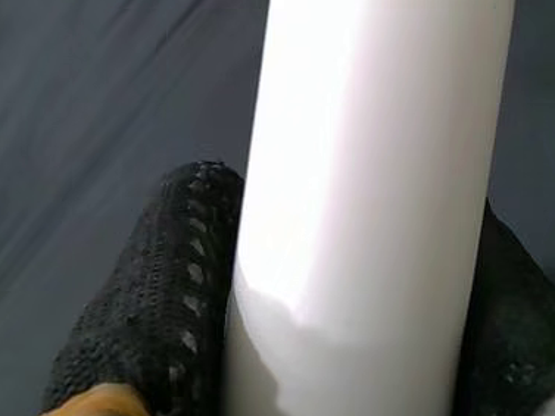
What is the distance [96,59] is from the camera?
266mm

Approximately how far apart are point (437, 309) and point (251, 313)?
0.020 m

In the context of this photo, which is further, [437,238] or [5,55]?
[5,55]

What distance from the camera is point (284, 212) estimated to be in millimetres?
63

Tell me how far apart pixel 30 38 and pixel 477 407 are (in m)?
0.311

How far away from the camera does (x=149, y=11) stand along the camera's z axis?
252 mm

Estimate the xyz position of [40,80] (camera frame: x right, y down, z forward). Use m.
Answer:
(-0.119, -0.064, 0.290)

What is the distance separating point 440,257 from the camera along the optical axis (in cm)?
6.3

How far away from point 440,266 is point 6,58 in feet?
1.048

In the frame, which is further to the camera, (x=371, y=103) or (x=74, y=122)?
(x=74, y=122)

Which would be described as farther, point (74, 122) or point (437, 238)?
point (74, 122)

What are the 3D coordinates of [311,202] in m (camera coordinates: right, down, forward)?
(0.003, -0.001, 0.062)

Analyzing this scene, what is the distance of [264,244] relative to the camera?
0.212 ft

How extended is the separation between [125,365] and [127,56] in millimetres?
218

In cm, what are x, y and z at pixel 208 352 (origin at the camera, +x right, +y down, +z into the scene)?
(-0.7, 1.5, 6.2)

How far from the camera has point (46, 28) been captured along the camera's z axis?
0.303m

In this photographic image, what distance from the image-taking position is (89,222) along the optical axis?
0.780 ft

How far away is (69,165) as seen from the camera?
0.839 ft

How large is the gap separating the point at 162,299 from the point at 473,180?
0.036 metres

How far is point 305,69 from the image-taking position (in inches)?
2.51

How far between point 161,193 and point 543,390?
5.0cm
